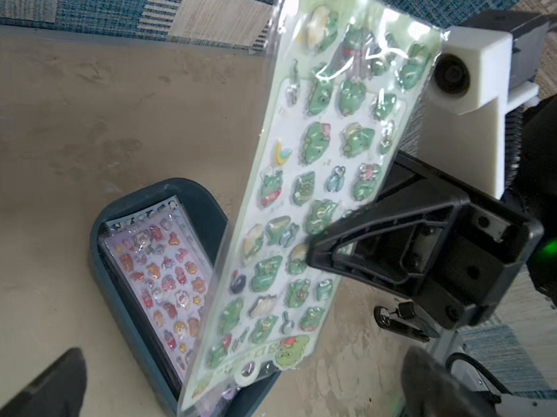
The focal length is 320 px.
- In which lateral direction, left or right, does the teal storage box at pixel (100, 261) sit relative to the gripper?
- left
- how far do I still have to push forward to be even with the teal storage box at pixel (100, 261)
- approx. 7.2 inches
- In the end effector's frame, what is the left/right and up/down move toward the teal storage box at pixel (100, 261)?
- left by 5.6 inches / down by 4.8 inches
